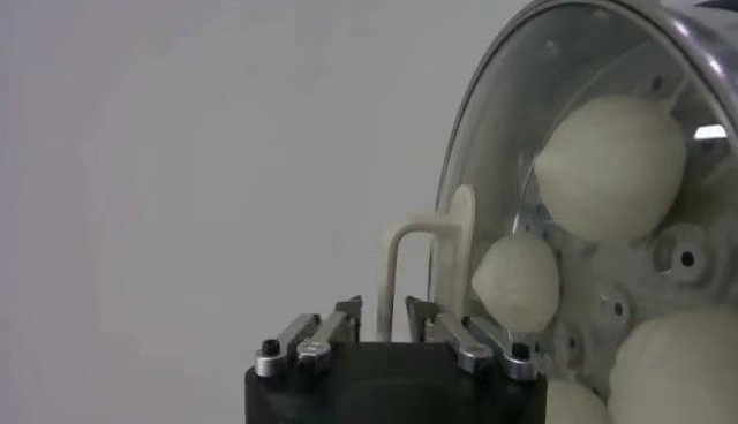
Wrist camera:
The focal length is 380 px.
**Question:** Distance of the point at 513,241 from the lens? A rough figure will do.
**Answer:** 27cm

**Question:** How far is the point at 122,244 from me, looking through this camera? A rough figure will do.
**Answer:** 48cm

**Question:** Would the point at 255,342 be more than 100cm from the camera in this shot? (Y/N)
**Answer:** N

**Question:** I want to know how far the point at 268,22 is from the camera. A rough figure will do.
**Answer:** 47cm

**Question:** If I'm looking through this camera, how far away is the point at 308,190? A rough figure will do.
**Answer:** 49cm

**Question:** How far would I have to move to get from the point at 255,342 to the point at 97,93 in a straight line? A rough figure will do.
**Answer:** 37cm

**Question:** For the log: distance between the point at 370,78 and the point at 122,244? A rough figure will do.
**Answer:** 38cm

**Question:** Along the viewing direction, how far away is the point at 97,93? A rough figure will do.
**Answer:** 46cm

